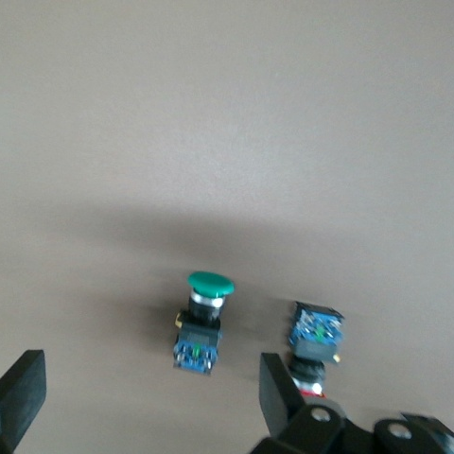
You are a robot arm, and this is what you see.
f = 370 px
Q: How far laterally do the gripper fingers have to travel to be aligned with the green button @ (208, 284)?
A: Right 3cm
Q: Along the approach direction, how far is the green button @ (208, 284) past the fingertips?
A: About 13cm
